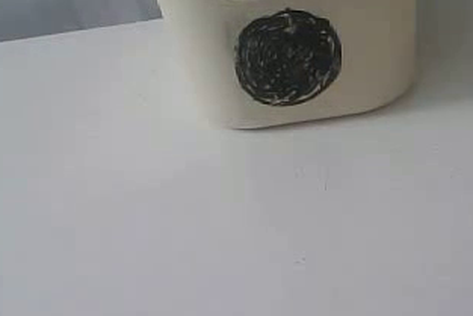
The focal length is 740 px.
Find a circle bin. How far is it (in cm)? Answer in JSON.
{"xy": [289, 6], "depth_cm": 43.8}
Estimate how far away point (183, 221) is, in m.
0.434
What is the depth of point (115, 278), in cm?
39.9
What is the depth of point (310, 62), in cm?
46.4
